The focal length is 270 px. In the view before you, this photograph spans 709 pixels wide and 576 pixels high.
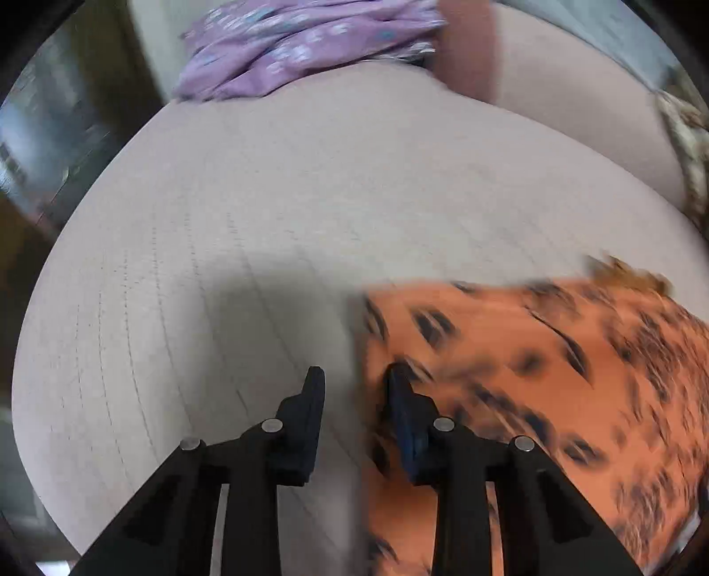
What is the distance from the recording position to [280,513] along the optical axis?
0.093 meters

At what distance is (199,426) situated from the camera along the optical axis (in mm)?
111

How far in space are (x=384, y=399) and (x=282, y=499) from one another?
6.7cm

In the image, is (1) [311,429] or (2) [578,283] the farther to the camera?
(2) [578,283]

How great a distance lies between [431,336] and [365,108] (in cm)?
24.8

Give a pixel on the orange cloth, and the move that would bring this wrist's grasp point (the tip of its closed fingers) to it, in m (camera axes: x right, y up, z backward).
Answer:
(554,377), offset (0.104, -0.003, 0.020)

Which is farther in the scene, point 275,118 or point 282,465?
point 275,118

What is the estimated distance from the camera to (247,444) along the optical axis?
2.78 inches

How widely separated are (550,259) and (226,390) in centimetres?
21.5

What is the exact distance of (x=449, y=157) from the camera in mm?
200

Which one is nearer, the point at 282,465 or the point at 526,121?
the point at 282,465

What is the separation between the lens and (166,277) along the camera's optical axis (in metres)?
0.151

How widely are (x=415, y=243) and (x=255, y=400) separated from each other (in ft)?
0.401

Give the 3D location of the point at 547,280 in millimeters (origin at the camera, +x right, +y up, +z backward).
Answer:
(126, 15, -146)

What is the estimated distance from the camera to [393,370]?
4.38 inches

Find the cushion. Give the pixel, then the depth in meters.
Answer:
(266, 222), 0.167 meters

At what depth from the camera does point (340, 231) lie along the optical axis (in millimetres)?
161

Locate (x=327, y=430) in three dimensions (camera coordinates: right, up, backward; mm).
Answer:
(-11, -56, -112)

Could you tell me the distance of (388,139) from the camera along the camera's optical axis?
0.208 metres
